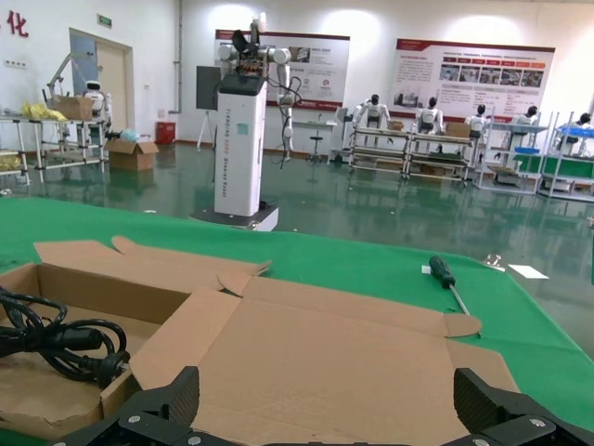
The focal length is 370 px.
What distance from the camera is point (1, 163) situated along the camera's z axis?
3.776m

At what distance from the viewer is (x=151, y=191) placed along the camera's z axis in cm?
409.7

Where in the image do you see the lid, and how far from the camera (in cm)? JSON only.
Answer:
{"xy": [325, 362], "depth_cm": 36.8}

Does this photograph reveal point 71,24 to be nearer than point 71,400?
No

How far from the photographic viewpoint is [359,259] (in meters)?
0.737

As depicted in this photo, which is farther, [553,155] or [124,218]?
[553,155]

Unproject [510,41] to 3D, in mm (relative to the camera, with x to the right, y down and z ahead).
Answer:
(3340, -2895, 5665)

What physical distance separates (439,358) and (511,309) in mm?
268

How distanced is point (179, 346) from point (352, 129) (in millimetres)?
6149

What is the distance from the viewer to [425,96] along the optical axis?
604.9 cm

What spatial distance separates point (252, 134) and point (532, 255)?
260.8 cm

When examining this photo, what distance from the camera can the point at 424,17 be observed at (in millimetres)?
5800

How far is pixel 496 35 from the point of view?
5.673 meters

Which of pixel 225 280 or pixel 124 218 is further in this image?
pixel 124 218

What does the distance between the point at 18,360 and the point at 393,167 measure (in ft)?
19.952

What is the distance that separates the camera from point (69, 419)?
0.260m

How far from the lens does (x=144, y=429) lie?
0.100 metres

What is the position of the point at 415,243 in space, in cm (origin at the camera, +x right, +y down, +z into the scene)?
(101.9, 16.4, 318.6)
